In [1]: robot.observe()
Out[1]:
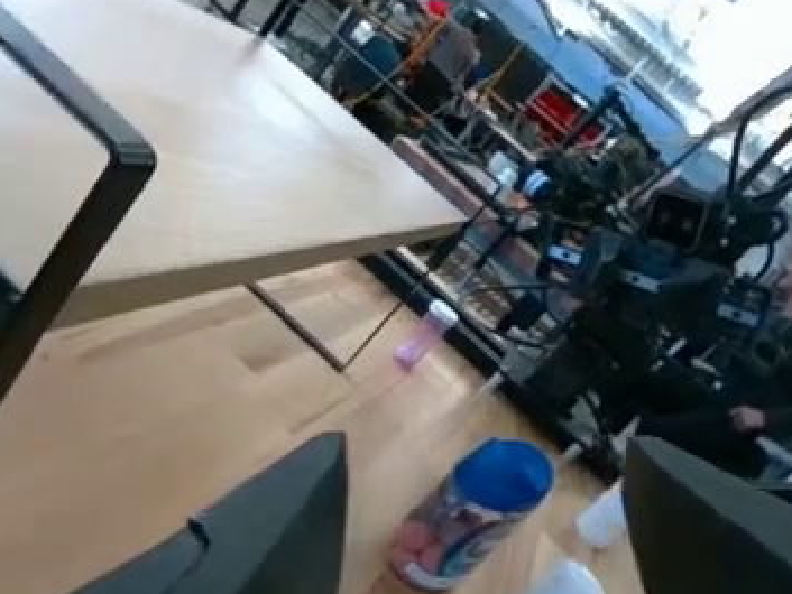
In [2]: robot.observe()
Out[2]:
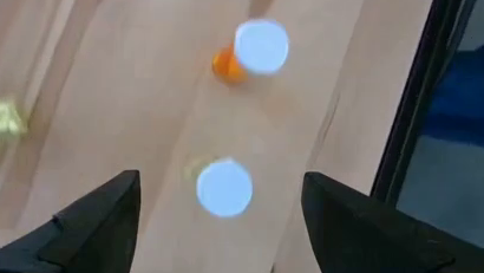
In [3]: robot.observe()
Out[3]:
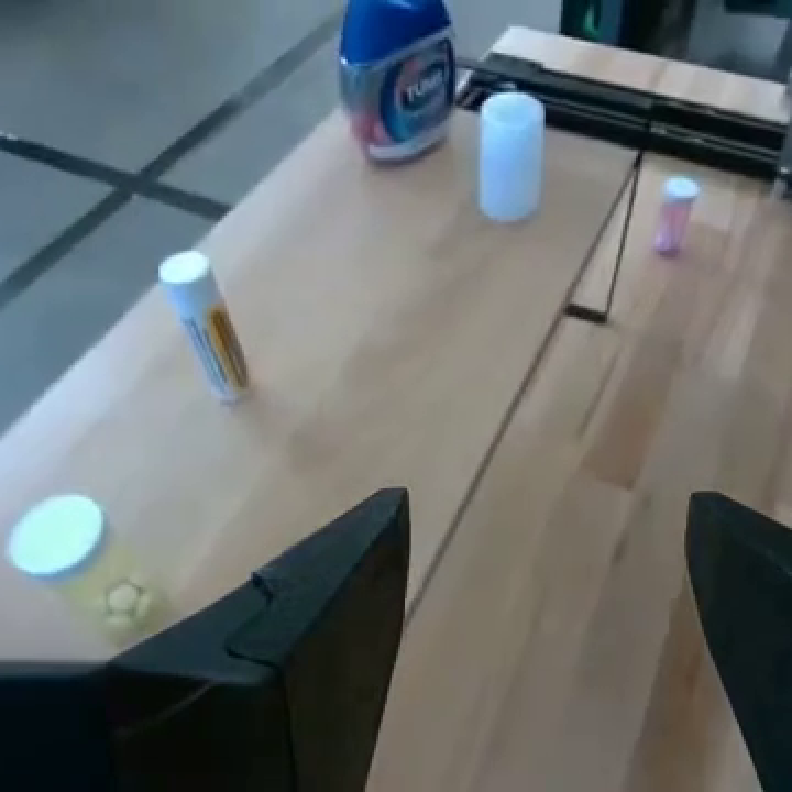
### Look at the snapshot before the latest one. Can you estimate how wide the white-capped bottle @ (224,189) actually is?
1.1 inches

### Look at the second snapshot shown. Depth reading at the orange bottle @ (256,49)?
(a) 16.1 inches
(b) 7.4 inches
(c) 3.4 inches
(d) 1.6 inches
b

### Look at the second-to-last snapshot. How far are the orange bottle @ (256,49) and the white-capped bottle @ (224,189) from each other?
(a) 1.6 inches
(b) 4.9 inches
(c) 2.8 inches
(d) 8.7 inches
c

